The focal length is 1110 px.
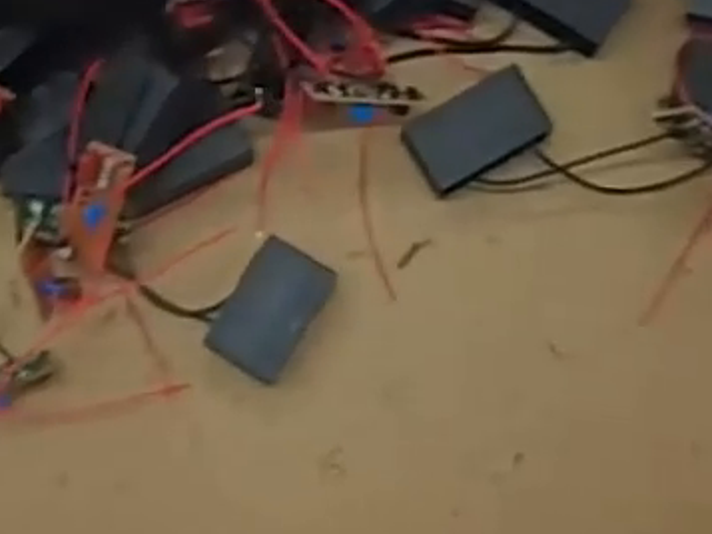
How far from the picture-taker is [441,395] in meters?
0.415

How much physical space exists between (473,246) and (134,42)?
0.145 metres

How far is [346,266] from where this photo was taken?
42.2cm

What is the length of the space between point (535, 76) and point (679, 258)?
0.283ft

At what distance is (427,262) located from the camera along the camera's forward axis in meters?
0.423

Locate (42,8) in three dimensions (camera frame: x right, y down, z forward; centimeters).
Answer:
(-10.8, -8.9, 38.2)

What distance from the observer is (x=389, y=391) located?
1.361ft

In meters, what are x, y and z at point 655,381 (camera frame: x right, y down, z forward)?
(0.110, 0.042, 0.418)

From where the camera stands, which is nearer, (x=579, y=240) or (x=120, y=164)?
(x=120, y=164)

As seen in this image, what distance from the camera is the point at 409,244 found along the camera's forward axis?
424 millimetres

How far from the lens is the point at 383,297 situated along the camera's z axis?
0.420 meters

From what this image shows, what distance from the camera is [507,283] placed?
42.2cm

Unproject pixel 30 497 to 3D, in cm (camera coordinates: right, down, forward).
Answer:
(-12.2, 8.6, 40.6)

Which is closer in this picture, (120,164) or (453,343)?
(120,164)

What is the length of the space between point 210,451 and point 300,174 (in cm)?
10.9

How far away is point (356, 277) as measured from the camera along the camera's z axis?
42.1cm

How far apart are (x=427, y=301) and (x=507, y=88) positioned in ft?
0.276

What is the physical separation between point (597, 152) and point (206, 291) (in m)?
0.153

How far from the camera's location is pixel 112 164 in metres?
0.380
